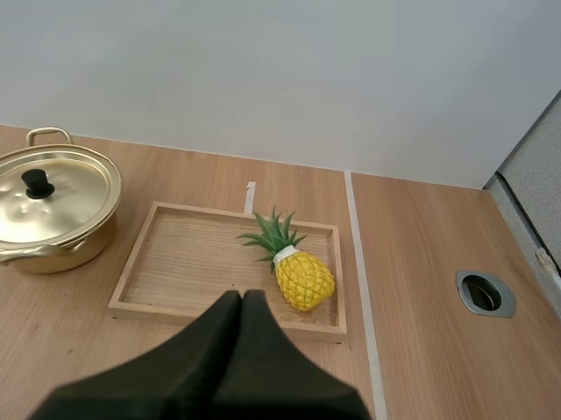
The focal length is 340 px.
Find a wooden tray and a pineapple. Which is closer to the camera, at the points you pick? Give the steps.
Wooden tray: at (188, 258), depth ≈ 43.1 cm
Pineapple: at (304, 279), depth ≈ 37.1 cm
Compare the depths: 37.1 < 43.1
Closer: pineapple
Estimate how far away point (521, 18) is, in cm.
41.8
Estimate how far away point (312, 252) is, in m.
0.465
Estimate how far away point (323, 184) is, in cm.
57.5
